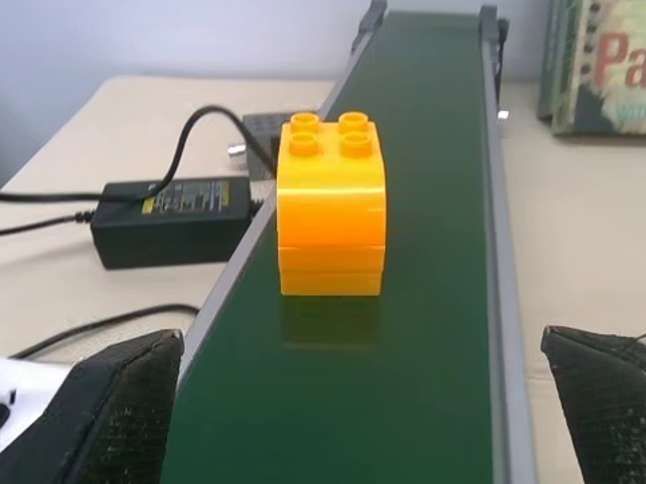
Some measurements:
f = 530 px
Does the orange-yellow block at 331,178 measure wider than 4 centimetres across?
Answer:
No
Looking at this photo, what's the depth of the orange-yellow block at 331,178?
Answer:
14.7 centimetres
